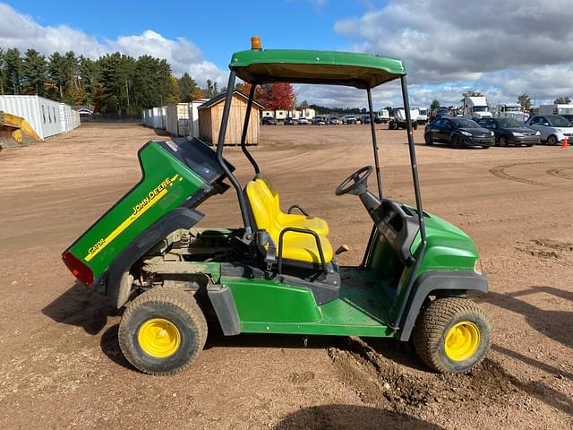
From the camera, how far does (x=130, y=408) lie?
2793mm

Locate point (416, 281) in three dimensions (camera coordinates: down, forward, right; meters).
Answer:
(0.47, 3.05, 0.92)

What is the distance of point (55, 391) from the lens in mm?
2953

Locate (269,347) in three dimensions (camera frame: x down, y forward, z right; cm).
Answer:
(108, 354, -14)

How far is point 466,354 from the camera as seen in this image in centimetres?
323

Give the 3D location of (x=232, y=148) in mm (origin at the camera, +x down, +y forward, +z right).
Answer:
(-3228, 20938, -2621)

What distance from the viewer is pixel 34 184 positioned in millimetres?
10750

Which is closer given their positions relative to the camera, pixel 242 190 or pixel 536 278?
pixel 242 190

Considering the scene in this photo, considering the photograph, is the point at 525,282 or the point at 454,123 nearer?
the point at 525,282

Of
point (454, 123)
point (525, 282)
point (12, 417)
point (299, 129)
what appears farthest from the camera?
point (299, 129)

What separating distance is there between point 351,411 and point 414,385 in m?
0.57

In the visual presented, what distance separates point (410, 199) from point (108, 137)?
27.6 meters

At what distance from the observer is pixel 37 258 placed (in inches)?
216

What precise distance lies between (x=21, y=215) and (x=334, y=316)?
266 inches

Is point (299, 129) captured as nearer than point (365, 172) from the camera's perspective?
No

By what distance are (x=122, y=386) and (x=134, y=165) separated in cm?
1253

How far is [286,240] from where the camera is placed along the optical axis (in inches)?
140

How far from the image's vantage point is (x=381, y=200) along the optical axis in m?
3.69

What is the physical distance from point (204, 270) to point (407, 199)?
6.46m

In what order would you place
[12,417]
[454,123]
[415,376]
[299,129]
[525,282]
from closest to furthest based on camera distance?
[12,417]
[415,376]
[525,282]
[454,123]
[299,129]

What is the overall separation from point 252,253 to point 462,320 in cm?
160

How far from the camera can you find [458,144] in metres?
19.5

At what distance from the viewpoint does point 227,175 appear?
308 cm
